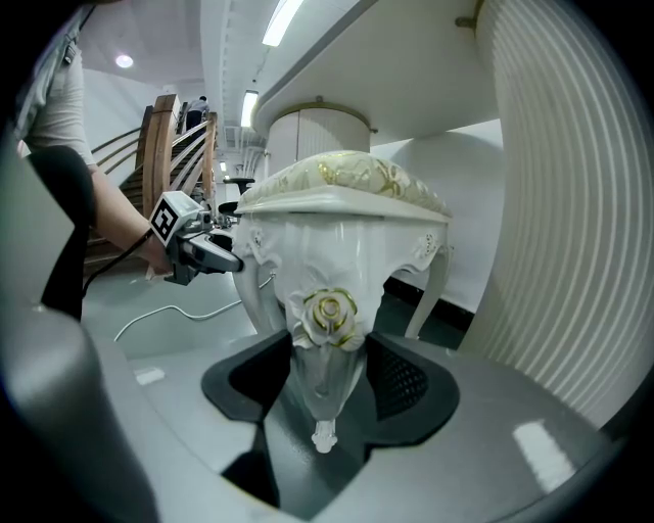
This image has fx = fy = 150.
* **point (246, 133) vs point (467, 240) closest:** point (467, 240)
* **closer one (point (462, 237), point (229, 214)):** point (462, 237)
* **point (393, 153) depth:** 58 centimetres
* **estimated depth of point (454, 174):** 39 centimetres
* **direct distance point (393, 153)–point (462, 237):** 46 centimetres
